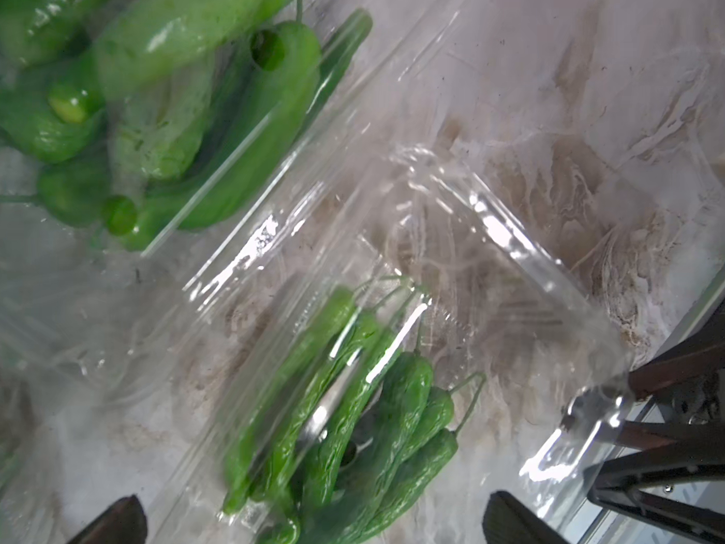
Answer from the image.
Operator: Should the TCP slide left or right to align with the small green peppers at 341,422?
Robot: right
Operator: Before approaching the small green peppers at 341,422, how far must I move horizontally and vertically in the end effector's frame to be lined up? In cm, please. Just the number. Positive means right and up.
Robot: [1, -2]
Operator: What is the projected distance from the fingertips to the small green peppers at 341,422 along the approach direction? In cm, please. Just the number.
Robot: 5
